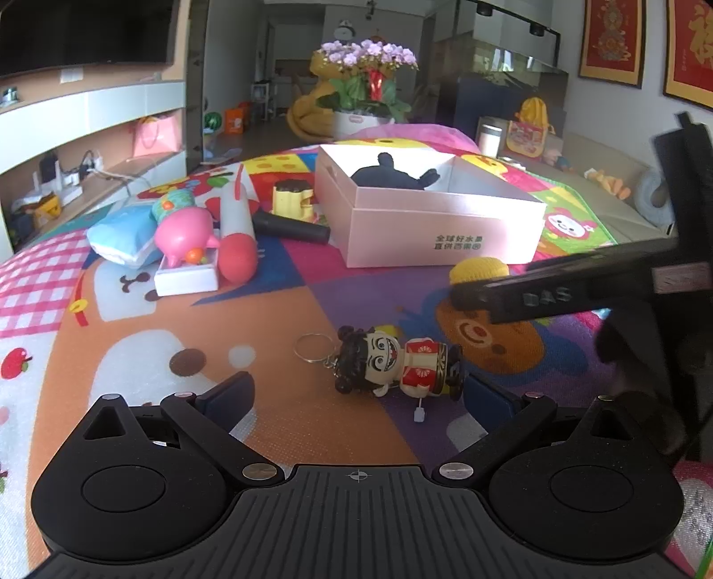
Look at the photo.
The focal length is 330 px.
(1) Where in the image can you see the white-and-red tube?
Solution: 236,232
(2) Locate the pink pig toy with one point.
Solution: 183,234
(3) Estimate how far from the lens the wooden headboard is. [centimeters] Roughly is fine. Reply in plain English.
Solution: There isn't a wooden headboard in this view.
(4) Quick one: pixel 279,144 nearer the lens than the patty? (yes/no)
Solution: I can't see the patty here.
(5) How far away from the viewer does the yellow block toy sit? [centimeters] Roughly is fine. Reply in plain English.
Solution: It's 31 cm away.
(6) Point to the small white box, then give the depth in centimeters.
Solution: 187,276, 22 cm
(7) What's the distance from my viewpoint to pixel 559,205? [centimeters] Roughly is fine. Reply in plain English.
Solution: 56 cm.
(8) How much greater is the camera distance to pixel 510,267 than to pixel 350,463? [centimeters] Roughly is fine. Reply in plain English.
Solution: Roughly 17 cm.
